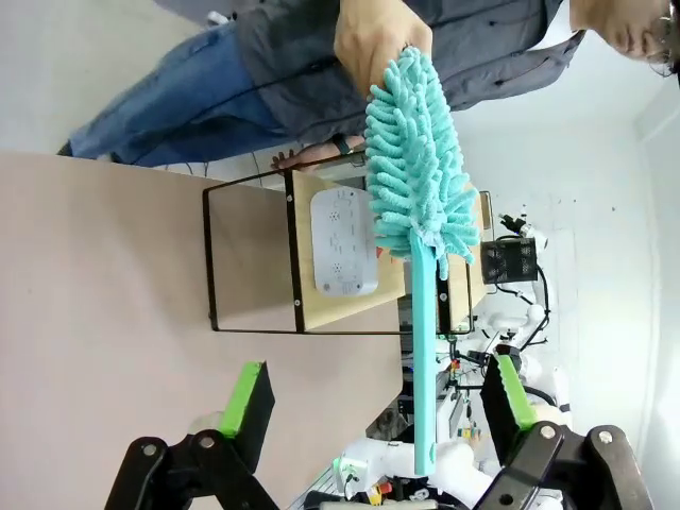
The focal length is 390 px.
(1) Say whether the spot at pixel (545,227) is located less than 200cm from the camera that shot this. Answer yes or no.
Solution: no
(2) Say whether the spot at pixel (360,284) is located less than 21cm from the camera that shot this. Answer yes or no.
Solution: no
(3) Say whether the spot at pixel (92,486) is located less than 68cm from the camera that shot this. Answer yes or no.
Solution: yes
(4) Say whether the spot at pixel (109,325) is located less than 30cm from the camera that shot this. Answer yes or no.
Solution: no
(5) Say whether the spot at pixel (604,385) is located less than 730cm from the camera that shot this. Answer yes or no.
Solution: yes
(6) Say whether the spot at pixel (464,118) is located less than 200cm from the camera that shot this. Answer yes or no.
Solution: no
